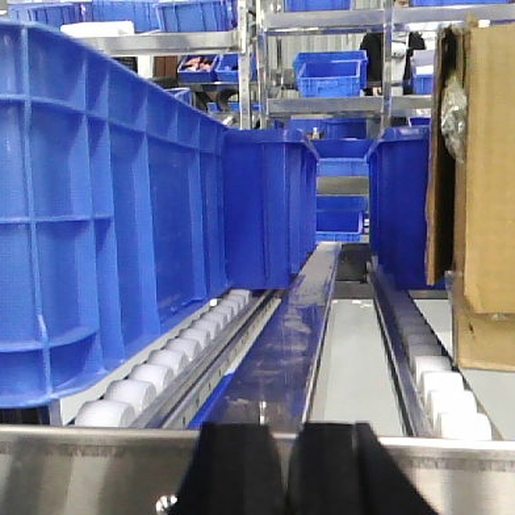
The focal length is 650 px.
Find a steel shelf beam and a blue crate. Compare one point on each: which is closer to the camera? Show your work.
Steel shelf beam: pixel (8, 513), depth ≈ 21.8 cm
Blue crate: pixel (22, 212), depth ≈ 27.8 cm
Depths: 21.8 < 27.8
Closer to the camera: steel shelf beam
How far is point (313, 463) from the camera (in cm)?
10.1
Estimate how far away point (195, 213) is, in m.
0.53
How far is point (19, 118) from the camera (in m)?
0.27
